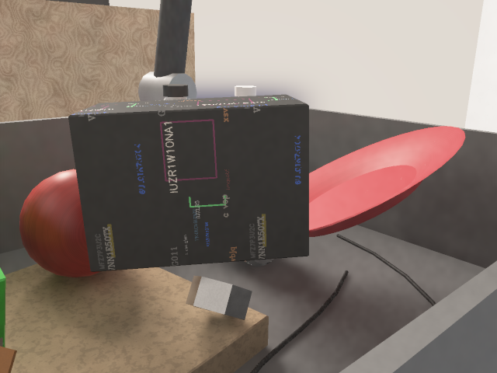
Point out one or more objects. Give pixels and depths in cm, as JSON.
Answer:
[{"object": "plate", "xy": [377, 177], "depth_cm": 34.7}, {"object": "nut", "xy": [219, 297], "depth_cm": 25.4}]

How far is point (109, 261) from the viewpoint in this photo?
23.5 cm

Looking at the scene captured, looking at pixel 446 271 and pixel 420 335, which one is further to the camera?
pixel 446 271

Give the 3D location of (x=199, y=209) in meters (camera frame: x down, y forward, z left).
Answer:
(0.012, 0.232, 0.025)

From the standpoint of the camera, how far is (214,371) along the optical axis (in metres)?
0.249

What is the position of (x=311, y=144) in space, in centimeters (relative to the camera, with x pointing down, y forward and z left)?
(-4.8, 52.2, -7.2)

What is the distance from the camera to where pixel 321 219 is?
1.041 ft

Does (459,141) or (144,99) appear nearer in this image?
(459,141)

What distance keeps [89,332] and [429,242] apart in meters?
0.315

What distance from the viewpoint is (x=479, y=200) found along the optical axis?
15.40 inches

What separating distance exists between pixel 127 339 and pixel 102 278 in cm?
8.0

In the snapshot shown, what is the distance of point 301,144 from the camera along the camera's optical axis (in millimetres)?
227

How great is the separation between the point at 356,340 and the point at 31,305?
0.209 m

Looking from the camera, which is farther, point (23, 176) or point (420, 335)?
point (23, 176)

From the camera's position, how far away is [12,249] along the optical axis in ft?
1.377

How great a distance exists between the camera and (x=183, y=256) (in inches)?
9.37

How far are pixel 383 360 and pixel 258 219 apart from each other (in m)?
0.143

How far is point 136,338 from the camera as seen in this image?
259mm
